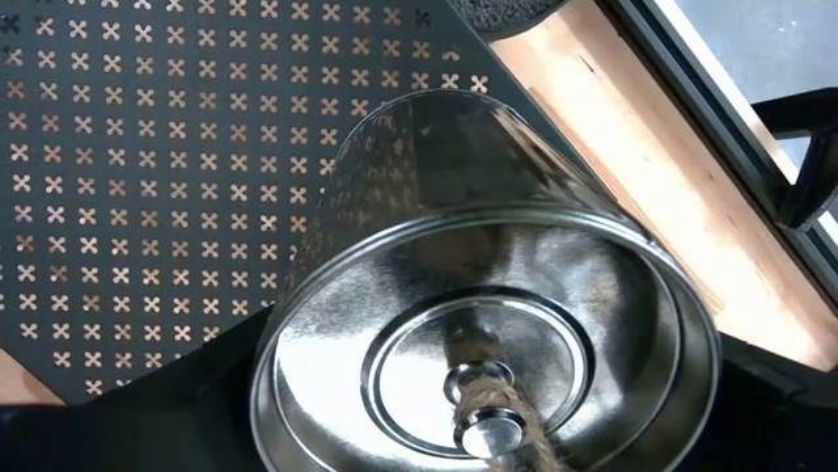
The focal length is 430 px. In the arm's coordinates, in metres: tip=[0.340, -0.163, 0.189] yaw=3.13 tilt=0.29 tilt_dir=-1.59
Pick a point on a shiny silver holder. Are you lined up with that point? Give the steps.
Shiny silver holder: at (473, 327)
Where the gripper would land: (468, 310)
Gap right in the picture ≈ -0.002 m
Gap up in the picture ≈ 0.004 m
Picture right, in the arm's axes = (cos(yaw), sin(yaw)) = (cos(3.13), sin(3.13)) = (-1.000, 0.012)
Picture up, in the arm's axes = (-sin(yaw), cos(yaw)) = (-0.012, -1.000)
Move = gap right × picture right + gap up × picture up = -0.002 × (-1.000, 0.012) + 0.004 × (-0.012, -1.000) = (0.002, -0.004) m
New position = tip + move = (0.340, -0.163) + (0.002, -0.004) = (0.342, -0.167) m
Distance to move = √(0.002² + (-0.004)²) = 0.004 m
Lined up (within 0.02 m)? 0.004 < 0.02, so yes
